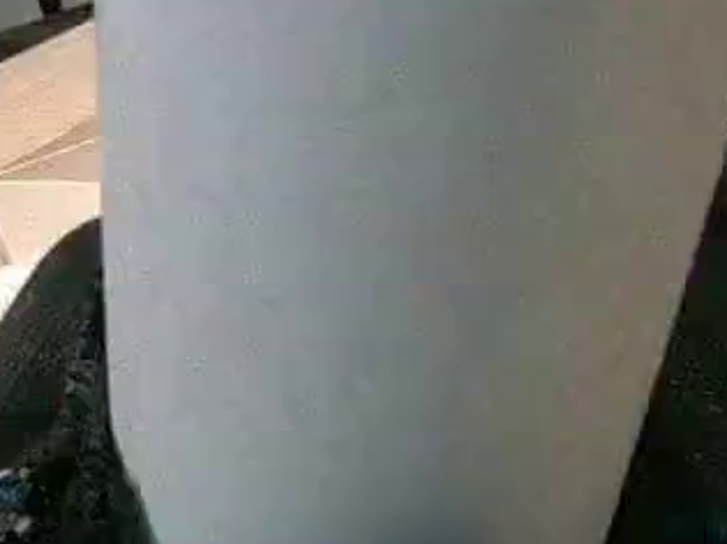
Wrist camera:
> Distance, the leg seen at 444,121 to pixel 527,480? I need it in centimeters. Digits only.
3
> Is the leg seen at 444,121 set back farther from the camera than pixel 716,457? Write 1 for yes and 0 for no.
0
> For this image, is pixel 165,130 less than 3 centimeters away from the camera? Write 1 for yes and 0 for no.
0
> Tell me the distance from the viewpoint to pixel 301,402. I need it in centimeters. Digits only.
6
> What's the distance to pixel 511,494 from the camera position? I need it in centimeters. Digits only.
6
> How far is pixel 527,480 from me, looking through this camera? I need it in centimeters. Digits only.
6
